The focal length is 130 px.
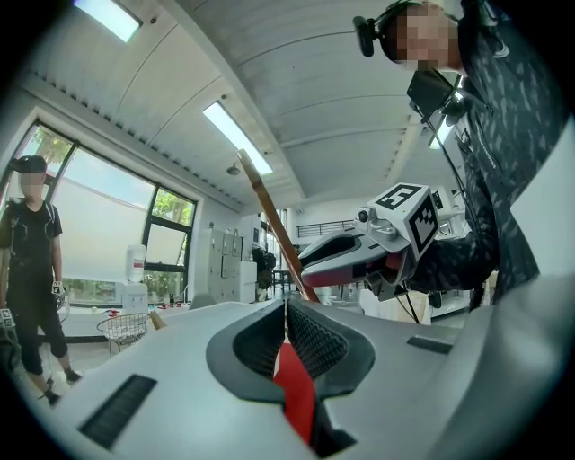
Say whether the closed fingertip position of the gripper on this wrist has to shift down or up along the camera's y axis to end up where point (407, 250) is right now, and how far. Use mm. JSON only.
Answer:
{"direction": "up", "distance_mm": 31}

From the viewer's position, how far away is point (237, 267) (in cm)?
303.3

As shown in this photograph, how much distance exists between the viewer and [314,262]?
0.523 feet

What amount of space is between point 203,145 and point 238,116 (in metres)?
0.830

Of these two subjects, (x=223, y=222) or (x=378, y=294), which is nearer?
(x=378, y=294)

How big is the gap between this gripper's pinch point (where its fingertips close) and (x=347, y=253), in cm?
8.0

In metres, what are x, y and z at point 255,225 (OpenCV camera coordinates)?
(-1.059, -0.155, 4.484)

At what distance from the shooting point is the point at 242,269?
3.144 metres

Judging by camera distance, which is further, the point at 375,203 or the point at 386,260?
the point at 375,203

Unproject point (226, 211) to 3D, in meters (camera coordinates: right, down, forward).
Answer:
(-1.626, -0.513, 3.471)

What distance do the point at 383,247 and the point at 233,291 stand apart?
327.4 cm

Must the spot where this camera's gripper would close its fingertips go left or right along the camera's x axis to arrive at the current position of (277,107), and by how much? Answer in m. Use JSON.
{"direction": "left", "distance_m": 0.133}

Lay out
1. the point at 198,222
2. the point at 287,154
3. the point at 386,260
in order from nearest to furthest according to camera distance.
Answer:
the point at 386,260
the point at 287,154
the point at 198,222

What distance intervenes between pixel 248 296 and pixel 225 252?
1373 mm

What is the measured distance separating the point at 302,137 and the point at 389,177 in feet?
7.300

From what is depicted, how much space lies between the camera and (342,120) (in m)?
1.504

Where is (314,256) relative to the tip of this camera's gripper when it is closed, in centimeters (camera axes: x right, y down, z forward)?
(3.0, -1.7, 7.6)

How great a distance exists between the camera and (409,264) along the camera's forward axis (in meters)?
0.129

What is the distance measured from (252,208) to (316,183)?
1.921 metres

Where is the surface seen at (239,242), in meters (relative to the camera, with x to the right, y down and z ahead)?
(-1.159, 0.282, 3.191)

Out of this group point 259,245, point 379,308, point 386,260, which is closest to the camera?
point 386,260

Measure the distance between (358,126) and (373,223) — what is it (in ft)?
7.371

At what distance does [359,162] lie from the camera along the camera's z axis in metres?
2.275

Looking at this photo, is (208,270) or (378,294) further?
(208,270)

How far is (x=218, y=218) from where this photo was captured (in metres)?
3.189

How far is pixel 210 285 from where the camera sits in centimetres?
225.6

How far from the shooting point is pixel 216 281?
2.390 meters
